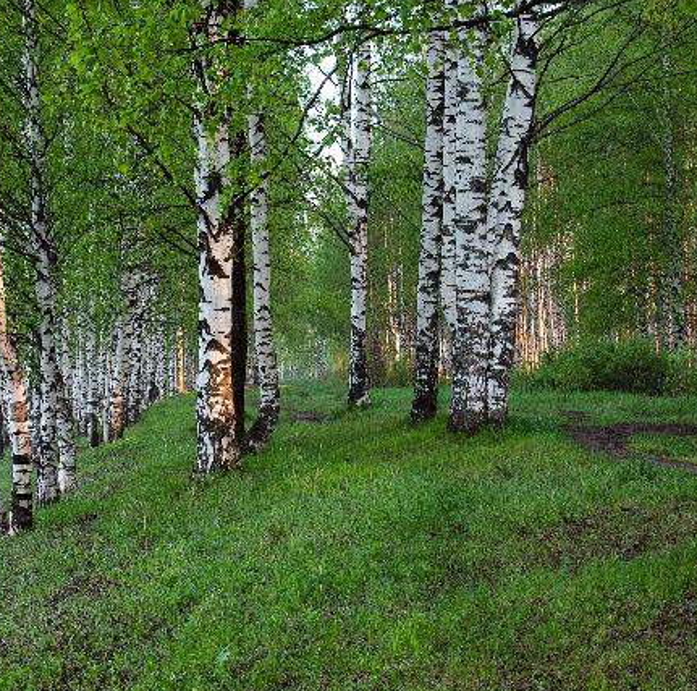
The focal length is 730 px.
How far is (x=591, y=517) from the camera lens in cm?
702

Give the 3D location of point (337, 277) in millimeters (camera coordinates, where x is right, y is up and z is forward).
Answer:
(-559, 4141, 45165)

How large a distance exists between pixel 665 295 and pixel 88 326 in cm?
2247

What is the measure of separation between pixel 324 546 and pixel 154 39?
5348 mm

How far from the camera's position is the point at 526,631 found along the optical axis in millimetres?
5039

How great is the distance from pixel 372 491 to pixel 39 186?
29.8 feet

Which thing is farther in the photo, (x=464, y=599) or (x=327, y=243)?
(x=327, y=243)

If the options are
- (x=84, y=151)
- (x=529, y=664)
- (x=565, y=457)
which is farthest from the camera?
(x=84, y=151)

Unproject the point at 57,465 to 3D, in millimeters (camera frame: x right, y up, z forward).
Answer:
(-5872, -2448, 15618)

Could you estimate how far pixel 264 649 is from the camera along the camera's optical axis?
5.88m

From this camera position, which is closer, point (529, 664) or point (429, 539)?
point (529, 664)

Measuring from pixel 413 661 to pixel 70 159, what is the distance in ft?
50.4

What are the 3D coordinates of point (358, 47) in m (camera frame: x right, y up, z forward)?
(0.11, 2.70, 6.72)

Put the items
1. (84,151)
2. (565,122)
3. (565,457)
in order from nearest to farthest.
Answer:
(565,457)
(84,151)
(565,122)

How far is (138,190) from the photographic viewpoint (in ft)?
67.9

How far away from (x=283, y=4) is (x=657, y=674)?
5914 millimetres

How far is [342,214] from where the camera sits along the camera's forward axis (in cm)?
2408

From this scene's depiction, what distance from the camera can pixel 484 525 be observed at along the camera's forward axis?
734cm

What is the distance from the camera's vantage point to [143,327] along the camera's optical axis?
97.4 ft

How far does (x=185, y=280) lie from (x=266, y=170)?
23635 millimetres

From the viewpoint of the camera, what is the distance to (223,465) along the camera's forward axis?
11811mm

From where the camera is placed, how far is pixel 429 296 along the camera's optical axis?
1563 cm

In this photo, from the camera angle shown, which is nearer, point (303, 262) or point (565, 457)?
point (565, 457)
